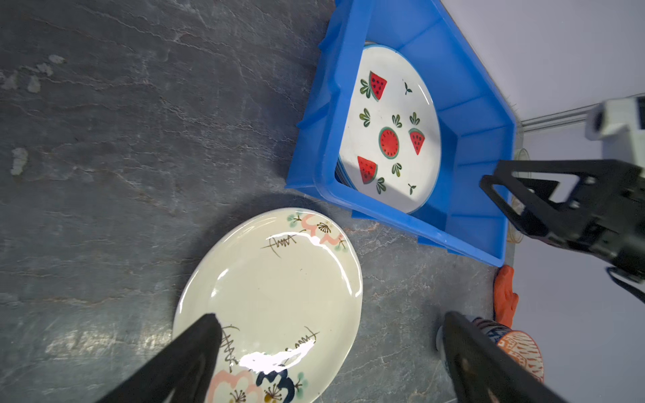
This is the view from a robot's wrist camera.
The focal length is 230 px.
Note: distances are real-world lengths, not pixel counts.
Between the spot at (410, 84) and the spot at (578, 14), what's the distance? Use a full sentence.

The actual distance between the spot at (410, 84) and the spot at (578, 14) is close to 44.8 centimeters.

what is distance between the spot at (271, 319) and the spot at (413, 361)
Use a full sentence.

Measured in 3D, the distance from the spot at (271, 319) to the spot at (413, 361) is 28.2 centimeters.

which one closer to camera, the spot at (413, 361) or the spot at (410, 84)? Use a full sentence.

Depth-wise, of the spot at (413, 361) and the spot at (410, 84), the nearer is the spot at (410, 84).

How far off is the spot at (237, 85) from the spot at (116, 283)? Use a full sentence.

A straight line from the spot at (116, 283) to the spot at (237, 85) would be 18.8 centimeters long.

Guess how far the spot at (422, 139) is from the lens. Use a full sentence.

In this image, the depth of the spot at (422, 139) is roughly 33.7 centimeters.

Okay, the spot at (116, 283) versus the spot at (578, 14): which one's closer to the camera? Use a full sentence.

Of the spot at (116, 283) and the spot at (578, 14), the lower depth value goes to the spot at (116, 283).

